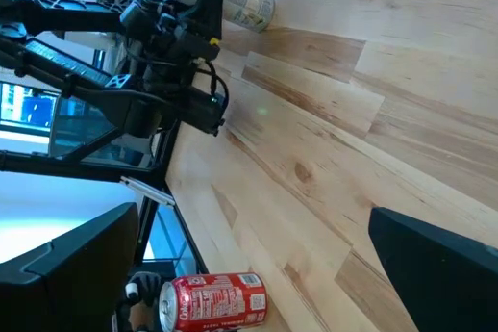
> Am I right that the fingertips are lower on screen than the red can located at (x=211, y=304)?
no
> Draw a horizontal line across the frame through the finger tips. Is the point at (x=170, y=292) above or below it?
below
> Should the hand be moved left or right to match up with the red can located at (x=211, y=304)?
left
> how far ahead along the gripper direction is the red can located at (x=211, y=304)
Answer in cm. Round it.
17
